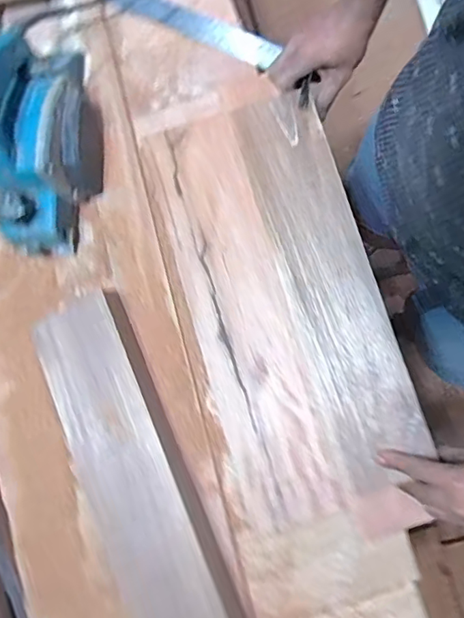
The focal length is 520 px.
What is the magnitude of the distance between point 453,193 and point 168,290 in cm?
41.8

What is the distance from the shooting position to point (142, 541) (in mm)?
647

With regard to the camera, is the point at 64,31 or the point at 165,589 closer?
the point at 165,589

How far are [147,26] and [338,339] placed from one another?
1.702 ft

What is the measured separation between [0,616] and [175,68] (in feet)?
3.93

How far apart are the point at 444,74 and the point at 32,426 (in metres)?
0.64

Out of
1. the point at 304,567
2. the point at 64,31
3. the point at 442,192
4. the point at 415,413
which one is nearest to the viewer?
the point at 442,192

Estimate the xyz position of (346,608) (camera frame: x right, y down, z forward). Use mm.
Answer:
(141, 343, 618)

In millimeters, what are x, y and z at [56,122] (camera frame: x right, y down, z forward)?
(-200, -228, 661)

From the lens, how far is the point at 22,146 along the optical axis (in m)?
0.64

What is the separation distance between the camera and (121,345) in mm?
683

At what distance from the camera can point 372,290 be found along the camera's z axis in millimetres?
567

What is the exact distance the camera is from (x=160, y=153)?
67.6cm

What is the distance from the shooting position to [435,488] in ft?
1.66

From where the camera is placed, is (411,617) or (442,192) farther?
(411,617)

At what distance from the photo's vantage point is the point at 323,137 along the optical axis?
596mm

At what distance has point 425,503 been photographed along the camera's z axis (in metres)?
0.52

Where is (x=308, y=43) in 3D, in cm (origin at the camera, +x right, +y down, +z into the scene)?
(9.2, -30.8, 57.3)

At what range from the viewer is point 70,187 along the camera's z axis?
0.69 m

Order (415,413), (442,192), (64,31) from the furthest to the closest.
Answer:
(64,31) → (415,413) → (442,192)

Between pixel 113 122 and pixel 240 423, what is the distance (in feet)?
1.41

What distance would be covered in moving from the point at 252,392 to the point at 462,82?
0.41 metres
